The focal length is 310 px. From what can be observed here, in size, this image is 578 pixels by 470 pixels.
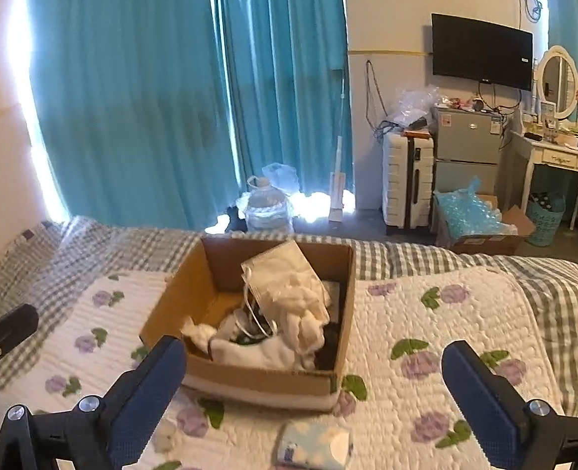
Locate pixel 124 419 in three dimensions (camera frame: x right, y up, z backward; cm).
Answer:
(-4.4, -4.6, -6.1)

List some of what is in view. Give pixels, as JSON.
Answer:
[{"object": "bed", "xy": [441, 394]}]

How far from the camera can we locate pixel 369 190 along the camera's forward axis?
2.179 metres

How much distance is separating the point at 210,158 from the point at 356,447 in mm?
1992

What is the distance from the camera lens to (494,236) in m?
1.202

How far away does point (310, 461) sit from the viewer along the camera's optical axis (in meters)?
0.249

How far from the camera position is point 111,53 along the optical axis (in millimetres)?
1079

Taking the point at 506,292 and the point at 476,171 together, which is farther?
the point at 476,171

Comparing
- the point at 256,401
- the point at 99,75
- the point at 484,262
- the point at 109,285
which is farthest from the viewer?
the point at 99,75

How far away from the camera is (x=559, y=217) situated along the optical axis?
140.2 cm

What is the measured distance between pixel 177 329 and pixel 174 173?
1.496 meters

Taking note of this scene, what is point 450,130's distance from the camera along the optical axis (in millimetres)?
1478

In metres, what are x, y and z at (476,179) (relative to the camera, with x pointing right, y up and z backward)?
(0.907, 0.284, -1.288)

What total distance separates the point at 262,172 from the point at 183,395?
2.114 meters

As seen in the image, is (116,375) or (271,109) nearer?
(116,375)

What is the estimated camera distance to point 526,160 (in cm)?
139.4

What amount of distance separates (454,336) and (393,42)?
6.410ft

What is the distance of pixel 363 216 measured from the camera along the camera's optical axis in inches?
84.33
